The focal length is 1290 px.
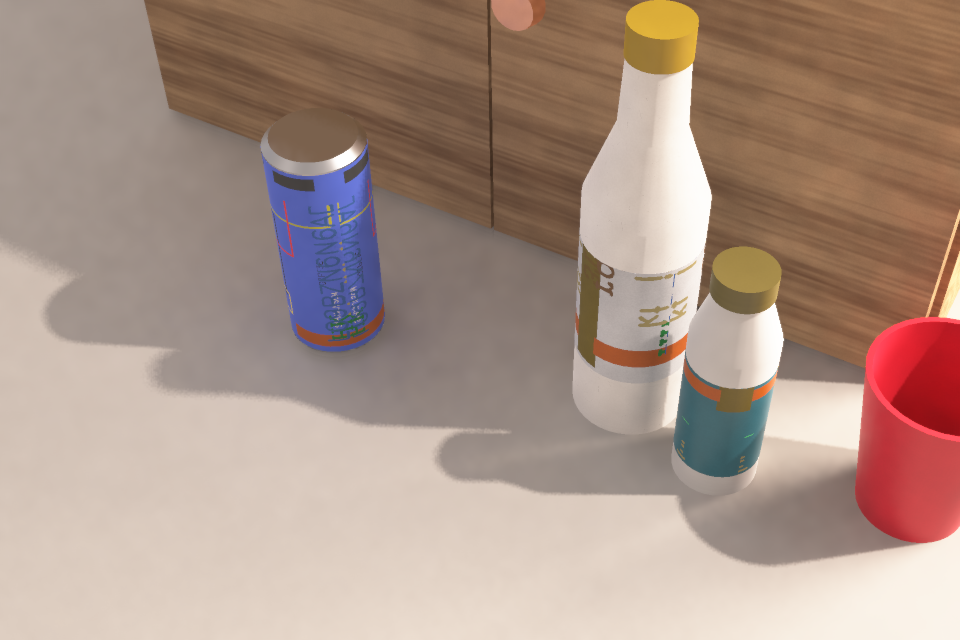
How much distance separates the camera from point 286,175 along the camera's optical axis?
0.632m

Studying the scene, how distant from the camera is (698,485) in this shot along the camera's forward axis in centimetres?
64.7

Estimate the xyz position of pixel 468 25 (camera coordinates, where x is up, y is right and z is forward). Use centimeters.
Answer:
(15.8, -0.6, 69.6)

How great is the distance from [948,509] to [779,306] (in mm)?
153

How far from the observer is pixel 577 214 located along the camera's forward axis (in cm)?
74.4

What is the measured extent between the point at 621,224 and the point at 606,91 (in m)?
0.121

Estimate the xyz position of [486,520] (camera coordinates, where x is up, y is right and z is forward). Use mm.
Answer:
(-99, 3, 641)

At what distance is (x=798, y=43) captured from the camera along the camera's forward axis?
59.8cm

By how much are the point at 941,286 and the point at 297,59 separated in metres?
0.394

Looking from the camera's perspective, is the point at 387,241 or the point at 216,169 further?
the point at 216,169

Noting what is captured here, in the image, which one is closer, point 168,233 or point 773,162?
point 773,162

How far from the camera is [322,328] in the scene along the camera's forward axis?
0.705m

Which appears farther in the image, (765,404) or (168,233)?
(168,233)

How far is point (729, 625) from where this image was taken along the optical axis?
1.956ft

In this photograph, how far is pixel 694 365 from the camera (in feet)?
1.961

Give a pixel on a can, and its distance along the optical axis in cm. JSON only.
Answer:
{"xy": [325, 227], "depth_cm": 65.3}

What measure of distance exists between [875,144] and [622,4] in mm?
139

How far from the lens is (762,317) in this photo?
57.2cm
